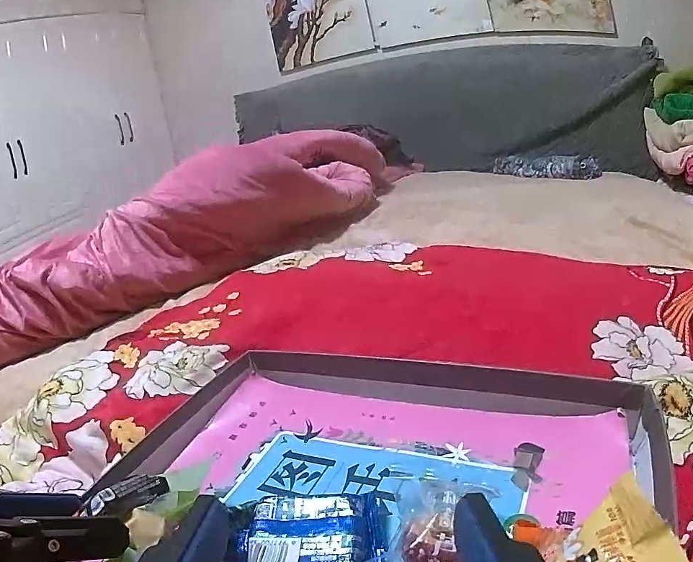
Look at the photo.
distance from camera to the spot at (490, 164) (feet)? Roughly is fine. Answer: Close to 6ft.
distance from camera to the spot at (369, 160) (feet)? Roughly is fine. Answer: Close to 5ft.
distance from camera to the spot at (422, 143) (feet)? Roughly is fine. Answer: Close to 7ft.
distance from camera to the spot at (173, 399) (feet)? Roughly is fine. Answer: Close to 1ft.
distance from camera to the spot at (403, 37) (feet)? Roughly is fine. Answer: Close to 7ft.
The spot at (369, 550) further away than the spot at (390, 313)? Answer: No
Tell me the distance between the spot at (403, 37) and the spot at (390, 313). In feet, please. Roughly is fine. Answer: My estimate is 7ft.
